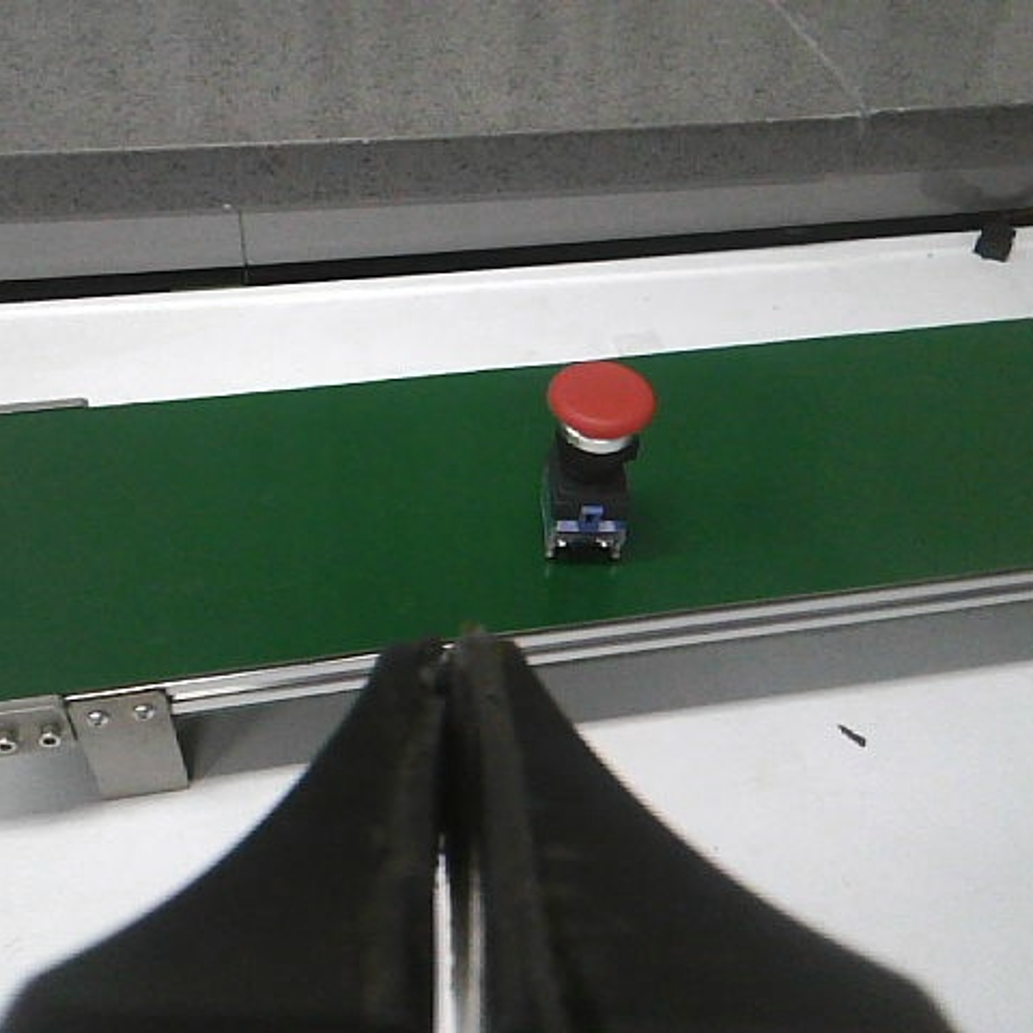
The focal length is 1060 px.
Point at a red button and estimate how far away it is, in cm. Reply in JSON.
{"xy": [601, 399], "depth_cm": 37.9}
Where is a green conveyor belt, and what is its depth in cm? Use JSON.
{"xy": [74, 549], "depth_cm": 41.5}
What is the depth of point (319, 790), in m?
0.079
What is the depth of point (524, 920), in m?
0.062
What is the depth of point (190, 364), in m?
0.600
